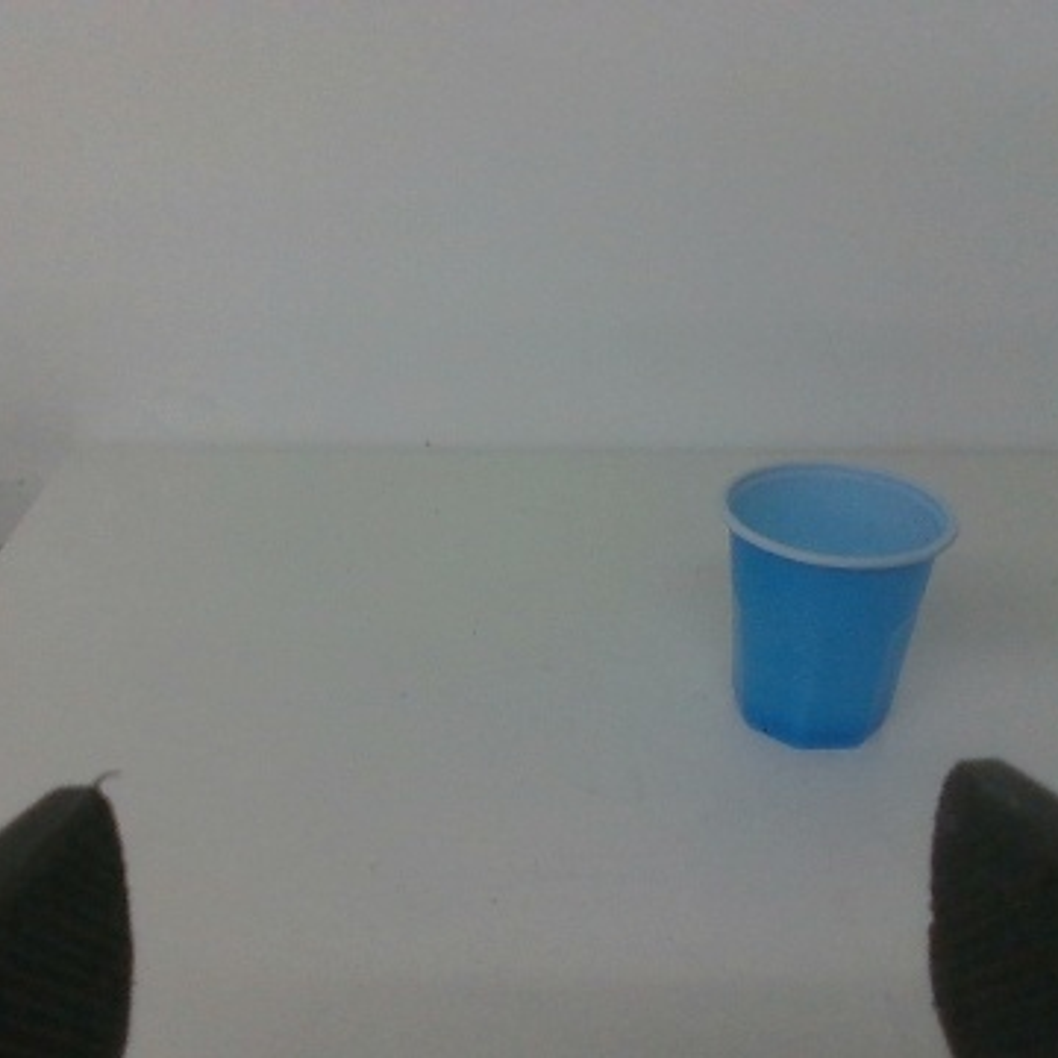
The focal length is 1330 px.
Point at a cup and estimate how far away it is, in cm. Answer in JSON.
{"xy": [836, 601], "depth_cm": 39.5}
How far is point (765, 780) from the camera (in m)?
0.414
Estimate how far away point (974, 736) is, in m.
0.434
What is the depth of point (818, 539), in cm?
44.5
